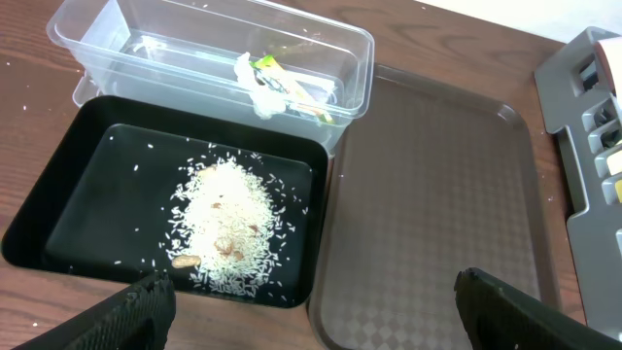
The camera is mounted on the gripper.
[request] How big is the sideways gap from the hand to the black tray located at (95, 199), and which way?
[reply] 23.0 centimetres left.
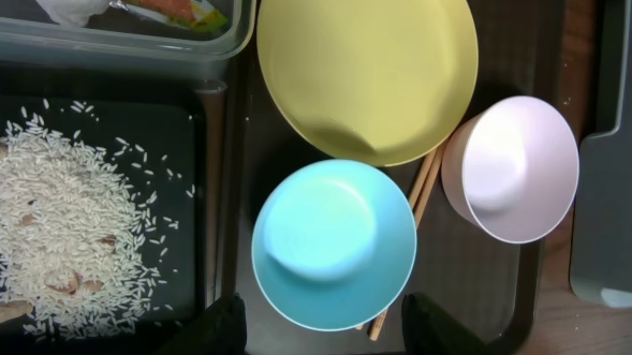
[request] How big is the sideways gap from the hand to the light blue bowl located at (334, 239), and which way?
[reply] 1.1 centimetres right.
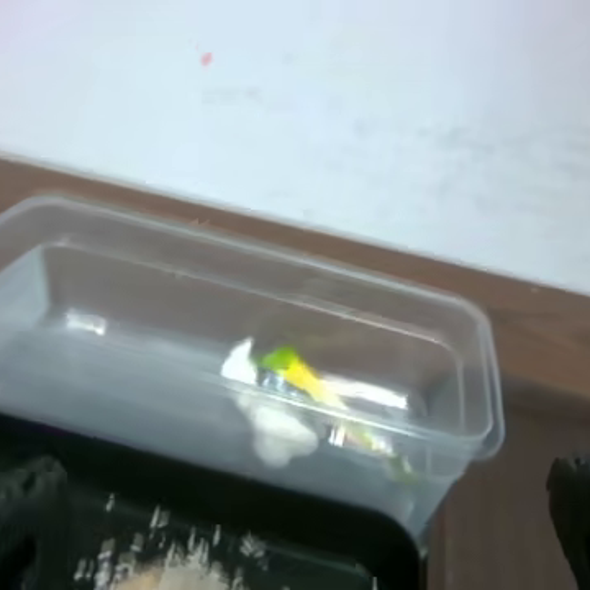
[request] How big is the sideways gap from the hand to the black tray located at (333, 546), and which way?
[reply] 1.5 centimetres right.
